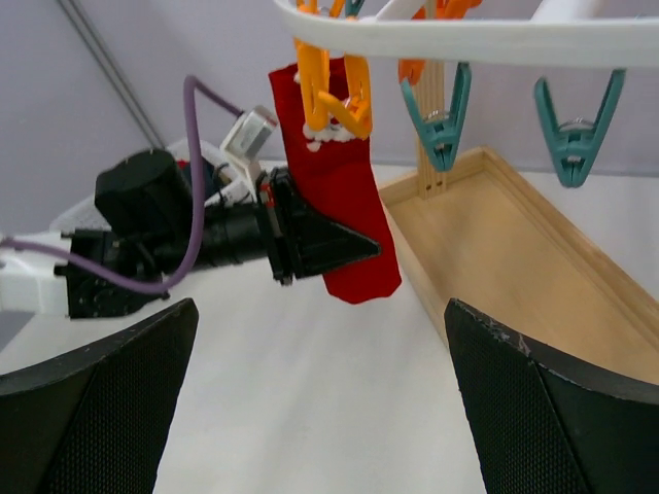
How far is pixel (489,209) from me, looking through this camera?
around 68.3 cm
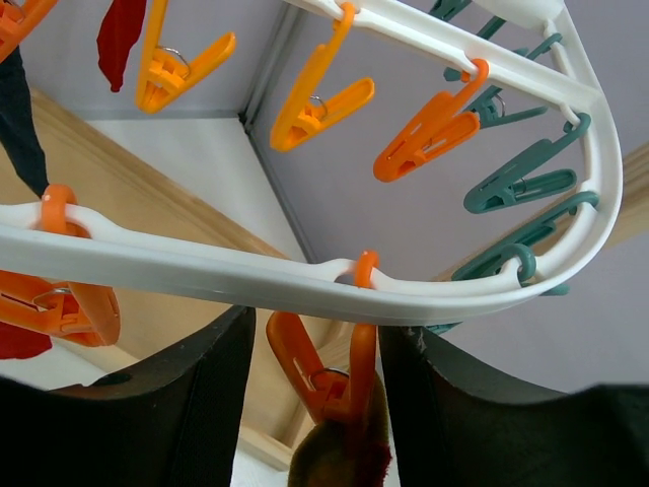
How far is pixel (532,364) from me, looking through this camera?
around 45.1 cm
